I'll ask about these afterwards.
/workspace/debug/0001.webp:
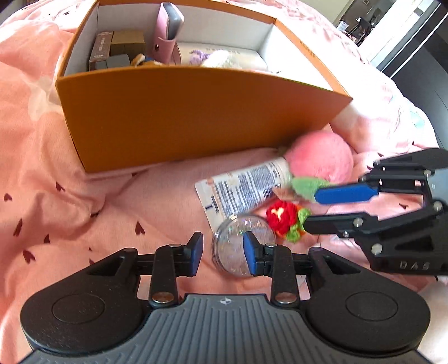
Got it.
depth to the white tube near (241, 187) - 0.227 m
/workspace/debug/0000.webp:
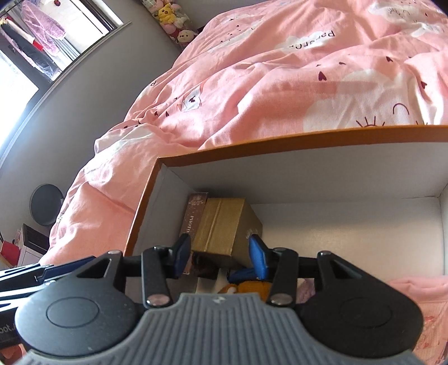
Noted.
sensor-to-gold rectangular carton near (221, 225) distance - 0.195 m
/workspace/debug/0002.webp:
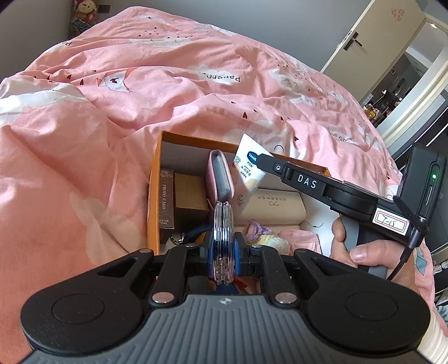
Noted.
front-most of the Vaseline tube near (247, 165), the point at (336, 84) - The Vaseline tube near (247, 165)
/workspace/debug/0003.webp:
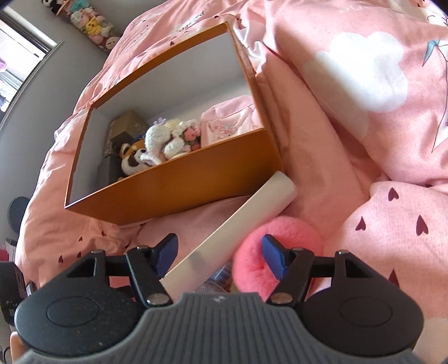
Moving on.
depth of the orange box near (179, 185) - 0.215 m
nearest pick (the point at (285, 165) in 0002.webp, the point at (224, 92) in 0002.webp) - The point at (285, 165) in 0002.webp
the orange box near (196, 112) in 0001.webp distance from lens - 0.160 m
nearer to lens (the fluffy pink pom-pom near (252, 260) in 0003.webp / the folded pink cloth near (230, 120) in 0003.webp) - The fluffy pink pom-pom
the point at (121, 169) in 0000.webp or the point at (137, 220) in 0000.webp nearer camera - The point at (137, 220) in 0000.webp
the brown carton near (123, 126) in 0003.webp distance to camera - 0.333 m
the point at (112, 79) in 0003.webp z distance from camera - 0.588 m
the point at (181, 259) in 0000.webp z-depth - 0.107 m
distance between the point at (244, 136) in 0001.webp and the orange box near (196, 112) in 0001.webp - 0.076 m
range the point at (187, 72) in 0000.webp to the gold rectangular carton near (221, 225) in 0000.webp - 0.494 m
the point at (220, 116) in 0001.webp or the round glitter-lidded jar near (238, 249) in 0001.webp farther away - The round glitter-lidded jar near (238, 249) in 0001.webp
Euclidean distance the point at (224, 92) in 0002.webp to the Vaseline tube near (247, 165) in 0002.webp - 0.369 m
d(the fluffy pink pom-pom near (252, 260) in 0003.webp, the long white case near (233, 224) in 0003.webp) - 0.037 m
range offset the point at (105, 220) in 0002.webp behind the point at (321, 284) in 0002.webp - 0.181 m
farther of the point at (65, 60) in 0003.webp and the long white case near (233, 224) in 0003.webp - The point at (65, 60) in 0003.webp
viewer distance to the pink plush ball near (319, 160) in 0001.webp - 0.213 m
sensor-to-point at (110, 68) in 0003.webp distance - 0.643 m
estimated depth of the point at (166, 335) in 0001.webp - 0.043 m
